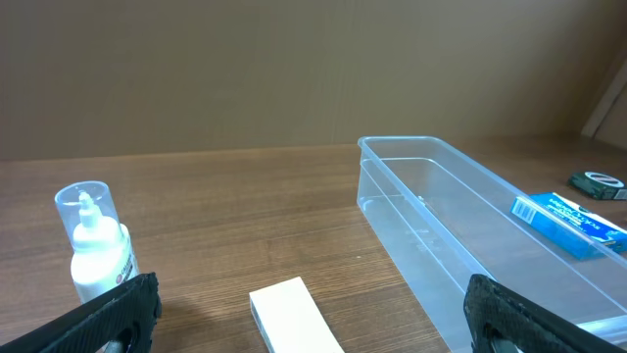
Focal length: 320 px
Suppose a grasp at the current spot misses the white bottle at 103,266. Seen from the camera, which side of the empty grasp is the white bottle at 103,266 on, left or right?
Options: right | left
left
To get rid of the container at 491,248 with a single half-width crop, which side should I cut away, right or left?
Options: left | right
right
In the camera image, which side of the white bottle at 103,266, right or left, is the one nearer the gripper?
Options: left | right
right
